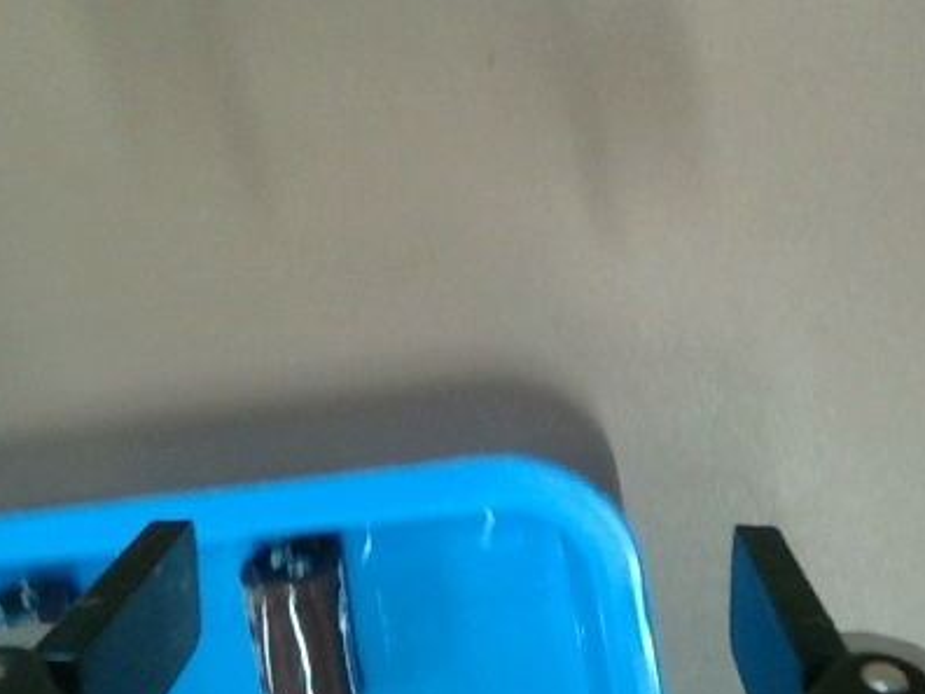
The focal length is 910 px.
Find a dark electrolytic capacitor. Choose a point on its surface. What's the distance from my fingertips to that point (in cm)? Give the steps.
Where the fingertips would meet: pixel (464, 574), depth ~ 16.4 cm
Dark electrolytic capacitor: pixel (293, 578), depth ~ 25.3 cm
Ahead = object depth - fingertip depth = 25.3 - 16.4 = 8.9 cm
Right of the fingertips ~ -5.4 cm
Down from the fingertips ~ 3.5 cm
Straight-line distance = sqrt(ahead**2 + right**2 + down**2) = sqrt(8.9**2 + (-5.4)**2 + 3.5**2) = 11.0 cm
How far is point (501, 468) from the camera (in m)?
0.23
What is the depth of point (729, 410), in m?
0.26
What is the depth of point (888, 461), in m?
0.26
